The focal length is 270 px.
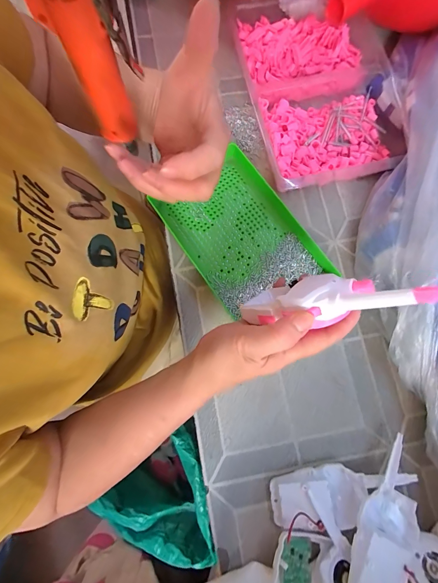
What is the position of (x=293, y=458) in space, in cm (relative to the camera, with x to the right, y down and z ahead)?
(9.3, 20.6, 34.0)

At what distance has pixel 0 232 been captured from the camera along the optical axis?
184mm

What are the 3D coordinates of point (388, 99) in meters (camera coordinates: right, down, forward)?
(0.254, -0.288, 0.382)

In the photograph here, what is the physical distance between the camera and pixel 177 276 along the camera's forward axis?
381 mm

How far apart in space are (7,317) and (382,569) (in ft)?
1.367

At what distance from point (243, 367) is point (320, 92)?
44.8 centimetres

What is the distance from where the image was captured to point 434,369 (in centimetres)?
30.2

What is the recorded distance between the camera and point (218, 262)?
37.3cm

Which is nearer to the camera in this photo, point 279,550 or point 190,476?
point 279,550

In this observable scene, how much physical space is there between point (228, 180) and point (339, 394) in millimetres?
333

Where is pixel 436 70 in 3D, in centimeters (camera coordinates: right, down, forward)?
(28.6, -29.1, 33.1)

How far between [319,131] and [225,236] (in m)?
0.221

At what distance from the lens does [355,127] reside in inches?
15.56

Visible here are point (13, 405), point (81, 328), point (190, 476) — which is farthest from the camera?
point (190, 476)

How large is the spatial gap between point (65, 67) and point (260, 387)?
0.456 m

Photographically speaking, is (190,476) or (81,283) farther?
(190,476)

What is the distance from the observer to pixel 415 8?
353 mm

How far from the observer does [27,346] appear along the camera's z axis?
0.652 ft

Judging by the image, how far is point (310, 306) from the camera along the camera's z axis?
0.697ft

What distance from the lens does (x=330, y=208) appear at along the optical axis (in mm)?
394

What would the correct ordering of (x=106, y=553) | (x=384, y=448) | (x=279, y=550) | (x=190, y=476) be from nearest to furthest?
1. (x=279, y=550)
2. (x=384, y=448)
3. (x=190, y=476)
4. (x=106, y=553)

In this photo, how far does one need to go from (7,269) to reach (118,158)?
0.113 meters

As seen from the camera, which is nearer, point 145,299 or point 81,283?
point 81,283
